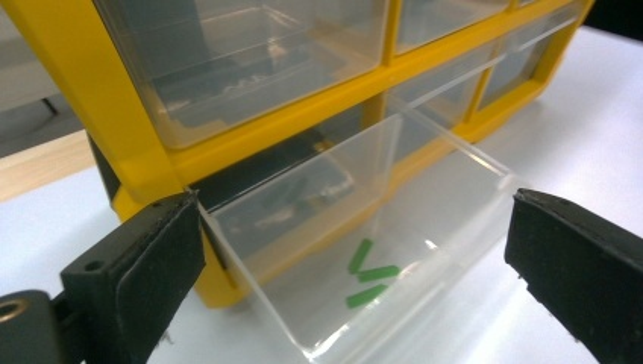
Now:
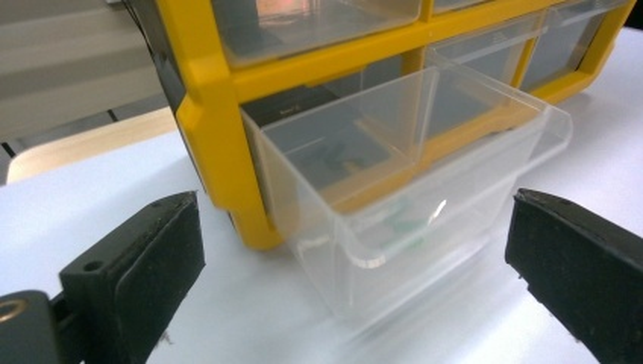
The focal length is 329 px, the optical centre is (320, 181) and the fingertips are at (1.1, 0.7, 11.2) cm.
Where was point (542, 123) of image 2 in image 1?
[500, 185]
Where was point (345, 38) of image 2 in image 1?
[302, 96]
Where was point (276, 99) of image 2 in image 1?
[231, 168]
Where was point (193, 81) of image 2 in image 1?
[128, 181]
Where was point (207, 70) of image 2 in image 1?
[142, 168]
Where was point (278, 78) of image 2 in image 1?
[228, 152]
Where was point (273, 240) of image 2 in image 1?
[236, 296]
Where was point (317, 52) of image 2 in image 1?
[274, 115]
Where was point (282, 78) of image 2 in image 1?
[234, 151]
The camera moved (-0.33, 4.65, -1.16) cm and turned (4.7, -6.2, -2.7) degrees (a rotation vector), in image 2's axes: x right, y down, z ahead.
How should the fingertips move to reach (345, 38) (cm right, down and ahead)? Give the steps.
Same point in image 1: (302, 96)
Lens distortion: small
With the camera's turn undone = (302, 96) rotated by (-4.7, 6.2, 2.7) degrees = (341, 124)
Parallax in y = 124 - 38 = 86 px
Pixels from centre = 124 - 181 = -57 px
Depth = (focal length · move down - pixels from centre · move ahead) / parallax = (329 · 4.65 - (-57) · (-1.16)) / 86 = (1529.85 - 66.12) / 86 = 1463.73 / 86 = 17.0 cm
Right of the camera = (x - centre x) · depth / focal length = (345 - 320) · 17.0 / 329 = 1.3 cm
Down from the camera = (y - centre y) · depth / focal length = (38 - 181) · 17.0 / 329 = -7.4 cm
From the fingertips = (right, down, depth) - fingertips = (1.3, -7.4, 17.0) - (1.1, 0.7, 11.2) = (0.2, -8.1, 5.8) cm
Would the fingertips close on that exact spot? no
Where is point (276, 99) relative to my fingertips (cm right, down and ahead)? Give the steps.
Same point in image 1: (231, 168)
Lens distortion: small
With the camera's turn undone = (231, 168) rotated by (-4.7, 6.2, 2.7) degrees = (268, 192)
Parallax in y = 192 - 99 = 93 px
Pixels from centre = 192 - 181 = 11 px
Depth = (focal length · move down - pixels from centre · move ahead) / parallax = (329 · 4.65 - 11 · (-1.16)) / 93 = (1529.85 - (-12.76)) / 93 = 1542.61 / 93 = 16.6 cm
Right of the camera = (x - centre x) · depth / focal length = (276 - 320) · 16.6 / 329 = -2.2 cm
Down from the camera = (y - centre y) · depth / focal length = (99 - 181) · 16.6 / 329 = -4.1 cm
From the fingertips = (right, down, depth) - fingertips = (-2.2, -4.1, 16.6) - (1.1, 0.7, 11.2) = (-3.3, -4.8, 5.4) cm
Would the fingertips close on that exact spot? no
